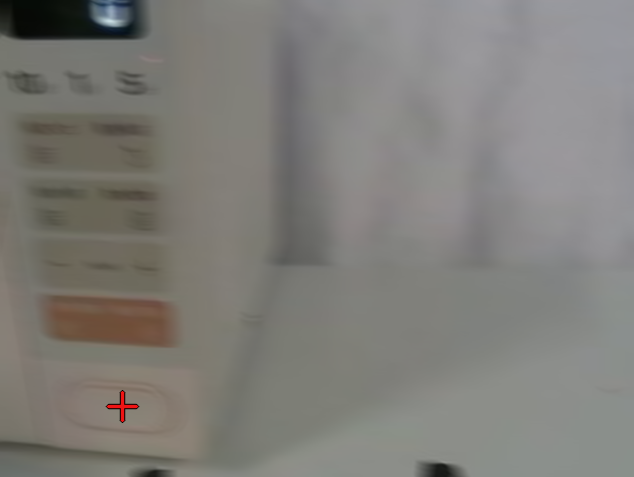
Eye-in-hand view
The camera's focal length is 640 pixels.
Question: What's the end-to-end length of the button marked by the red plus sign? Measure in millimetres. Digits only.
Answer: 56

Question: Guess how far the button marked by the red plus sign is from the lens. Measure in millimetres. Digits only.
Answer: 300

